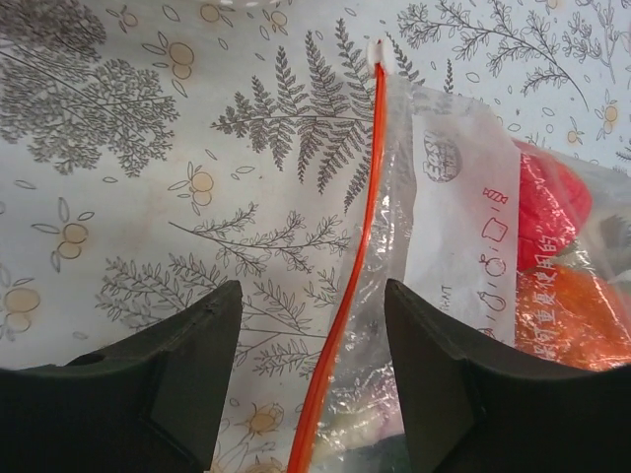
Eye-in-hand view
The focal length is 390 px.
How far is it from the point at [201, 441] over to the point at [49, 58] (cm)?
16.7cm
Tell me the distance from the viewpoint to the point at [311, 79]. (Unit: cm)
20.2cm
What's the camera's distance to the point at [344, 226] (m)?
0.218m
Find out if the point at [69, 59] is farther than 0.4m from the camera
no
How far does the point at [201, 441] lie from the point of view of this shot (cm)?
9.7cm
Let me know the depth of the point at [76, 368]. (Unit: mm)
68mm
